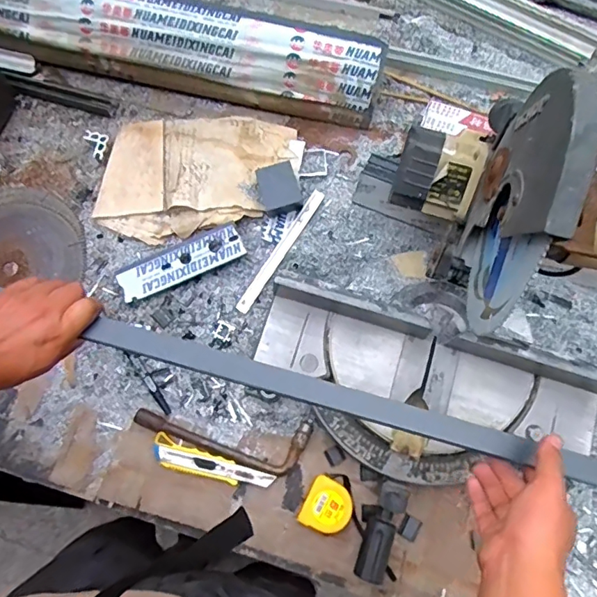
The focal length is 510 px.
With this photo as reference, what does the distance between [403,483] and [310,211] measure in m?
0.446

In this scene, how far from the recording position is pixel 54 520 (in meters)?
1.350

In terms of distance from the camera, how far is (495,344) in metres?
0.656

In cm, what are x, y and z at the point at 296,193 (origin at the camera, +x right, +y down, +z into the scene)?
(-0.4, -17.5, 85.2)

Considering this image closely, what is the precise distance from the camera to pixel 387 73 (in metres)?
0.911

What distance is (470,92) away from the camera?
90.5 cm

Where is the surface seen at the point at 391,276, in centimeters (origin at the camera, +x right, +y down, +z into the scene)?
(13.6, -3.2, 74.4)

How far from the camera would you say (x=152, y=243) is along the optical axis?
856 millimetres

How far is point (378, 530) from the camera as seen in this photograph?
26.32 inches

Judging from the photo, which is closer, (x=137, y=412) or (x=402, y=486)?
(x=402, y=486)

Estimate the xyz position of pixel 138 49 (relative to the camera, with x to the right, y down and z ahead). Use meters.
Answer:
(-0.266, -0.414, 0.847)

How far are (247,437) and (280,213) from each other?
1.198 feet

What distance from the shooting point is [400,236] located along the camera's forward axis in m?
0.834

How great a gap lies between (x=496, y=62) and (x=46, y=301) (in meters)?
0.851

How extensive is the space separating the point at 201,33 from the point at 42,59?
0.989 feet

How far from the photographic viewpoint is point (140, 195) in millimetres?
866

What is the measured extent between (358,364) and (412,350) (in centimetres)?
8.0

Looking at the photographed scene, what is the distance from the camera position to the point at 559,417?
2.268 feet

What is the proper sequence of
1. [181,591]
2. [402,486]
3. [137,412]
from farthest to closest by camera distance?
[137,412] > [402,486] > [181,591]

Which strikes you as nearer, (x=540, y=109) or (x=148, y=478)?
(x=540, y=109)

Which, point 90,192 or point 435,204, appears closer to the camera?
point 435,204

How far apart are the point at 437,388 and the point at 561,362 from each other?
16.1 cm

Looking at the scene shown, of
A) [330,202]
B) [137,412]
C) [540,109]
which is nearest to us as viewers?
[540,109]
